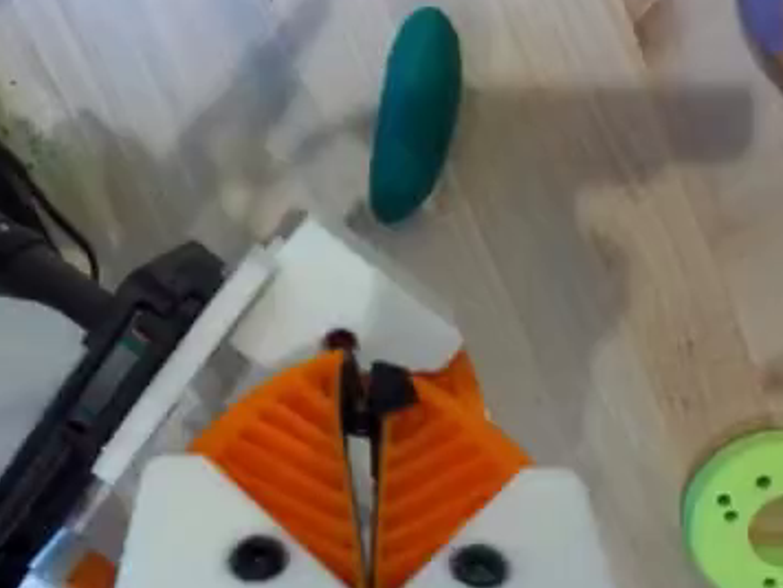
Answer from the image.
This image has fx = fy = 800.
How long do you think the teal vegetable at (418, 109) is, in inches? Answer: 3.5
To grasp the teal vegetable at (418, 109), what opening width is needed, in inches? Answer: 1.3
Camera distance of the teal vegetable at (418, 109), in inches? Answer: 13.2
